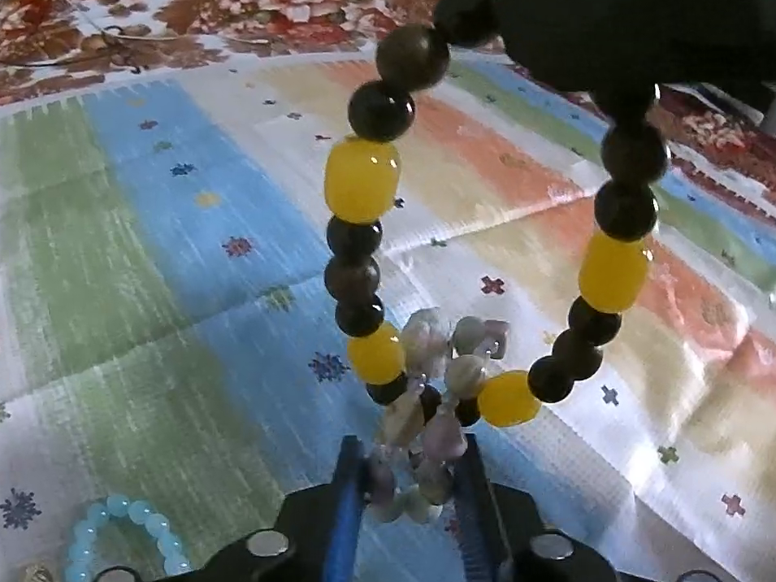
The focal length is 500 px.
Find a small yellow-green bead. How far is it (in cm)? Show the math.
Location: (360, 181)
Opposite edges: (324, 175), (397, 187)
Span in pixels = sqrt((397 - 324)^2 + (187 - 175)^2) = 74 px
Real span: about 1.2 cm
Depth = focal length * real span / span in pixels = 500 * 1.2 / 74 = 8.1 cm
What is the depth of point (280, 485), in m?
0.231
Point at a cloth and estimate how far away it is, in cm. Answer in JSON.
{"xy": [26, 313], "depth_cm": 25.2}
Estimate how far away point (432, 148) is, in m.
0.511
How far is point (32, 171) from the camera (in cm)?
34.5
